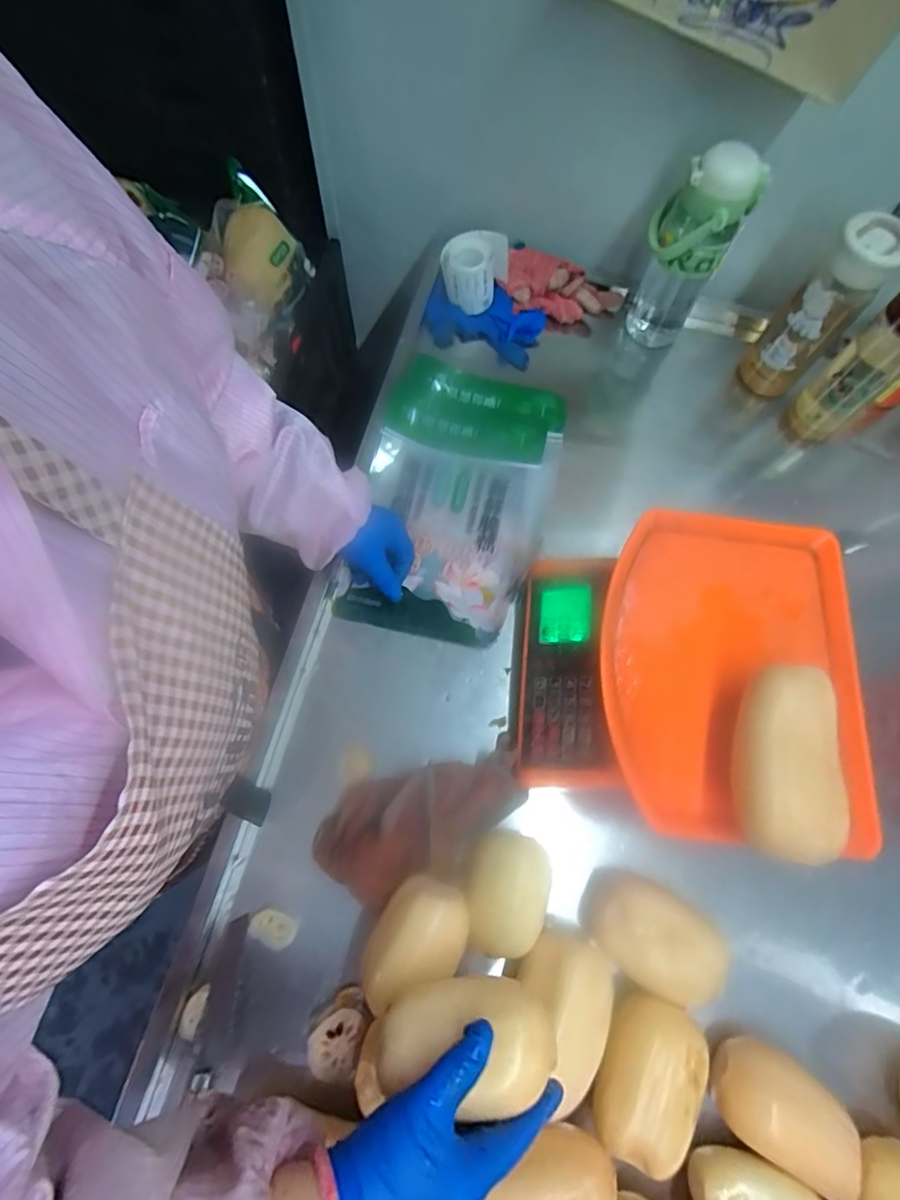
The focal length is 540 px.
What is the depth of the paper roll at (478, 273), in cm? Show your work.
Endpoints: (474, 230), (474, 315)
Actual size ≈ 11.2 cm
Apparent size = 315 − 230 = 85 px
Distance = focal length × actual size ÷ apparent size = 540 × 11.2 ÷ 85 = 71.2 cm
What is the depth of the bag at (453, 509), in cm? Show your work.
Endpoints: (483, 376), (417, 634)
Actual size ≈ 32.1 cm
Apparent size = √((483 − 417)² + (634 − 376)²) = 266 px
Distance = focal length × actual size ÷ apparent size = 540 × 32.1 ÷ 266 = 65.2 cm
